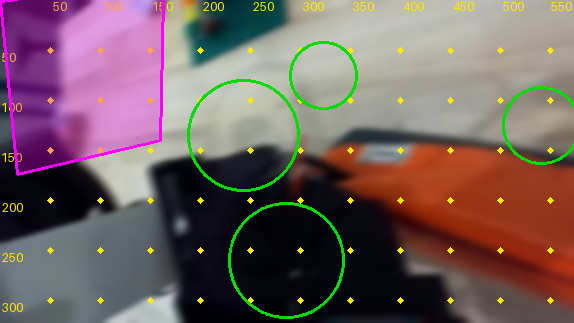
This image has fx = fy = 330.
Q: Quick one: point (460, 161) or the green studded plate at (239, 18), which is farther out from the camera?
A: the green studded plate at (239, 18)
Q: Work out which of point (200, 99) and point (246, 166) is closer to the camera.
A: point (246, 166)
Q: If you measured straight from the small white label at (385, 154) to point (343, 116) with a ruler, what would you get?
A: 85 millimetres
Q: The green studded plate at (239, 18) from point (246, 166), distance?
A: 240 millimetres
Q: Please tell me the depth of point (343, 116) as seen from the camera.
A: 309 millimetres
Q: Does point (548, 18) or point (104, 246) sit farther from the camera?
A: point (548, 18)
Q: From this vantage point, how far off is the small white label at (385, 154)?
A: 234 millimetres
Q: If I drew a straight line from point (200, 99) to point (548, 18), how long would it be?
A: 366 millimetres
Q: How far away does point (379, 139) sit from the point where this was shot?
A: 264 millimetres
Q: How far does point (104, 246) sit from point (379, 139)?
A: 202 millimetres
